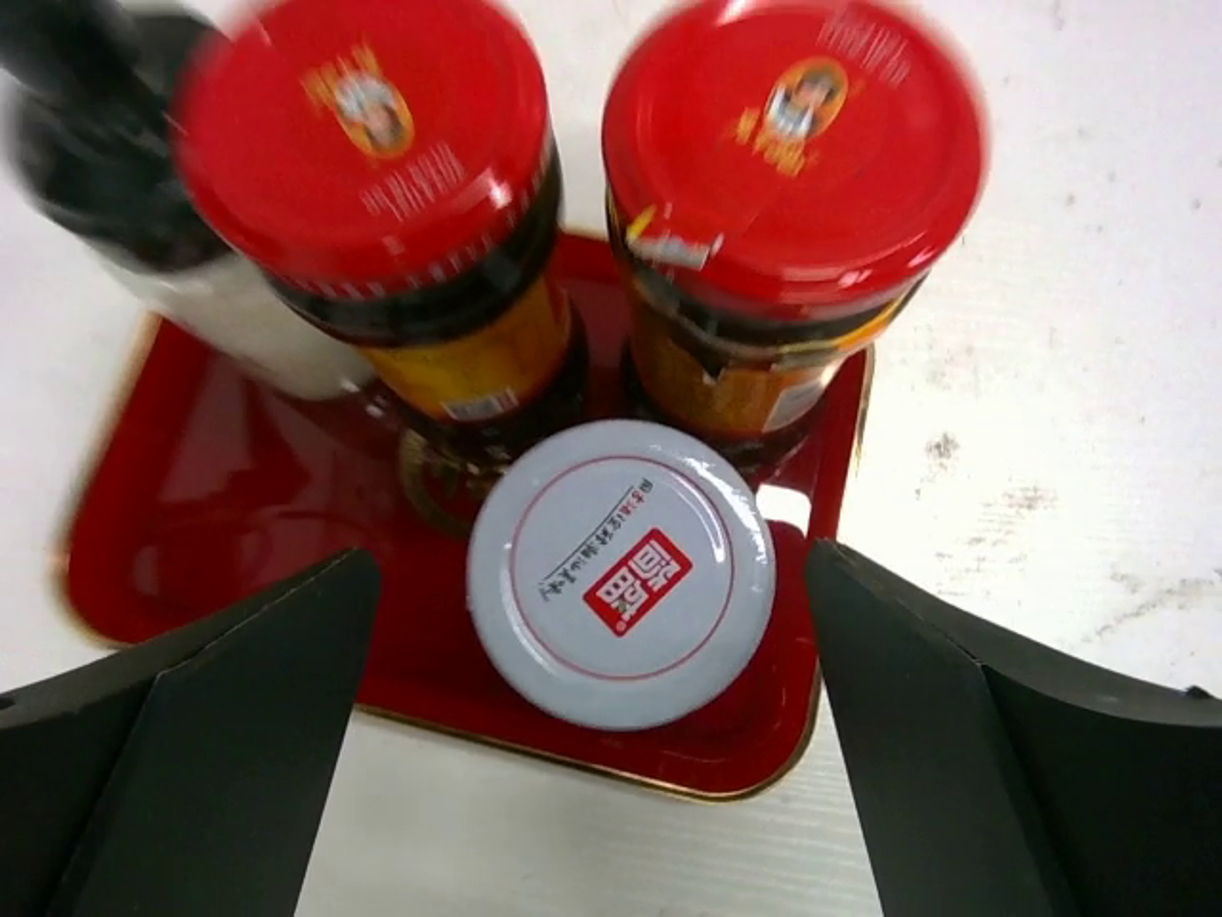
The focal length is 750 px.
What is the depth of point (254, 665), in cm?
9.9
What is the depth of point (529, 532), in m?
0.151
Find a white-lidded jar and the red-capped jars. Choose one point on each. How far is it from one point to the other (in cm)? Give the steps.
White-lidded jar: pixel (621, 574), depth ~ 14.9 cm
Red-capped jars: pixel (363, 144), depth ~ 12.8 cm
Difference in the image plane ~ 8.9 cm
Depth difference = 14.9 - 12.8 = 2.1 cm
Total distance = sqrt(difference in the image plane**2 + depth difference**2) = sqrt(8.9**2 + 2.1**2) = 9.1 cm
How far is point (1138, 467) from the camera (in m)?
0.249
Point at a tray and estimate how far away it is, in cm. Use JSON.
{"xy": [210, 535], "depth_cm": 25.1}
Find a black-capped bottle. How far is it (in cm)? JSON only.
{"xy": [115, 134], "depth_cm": 15.1}
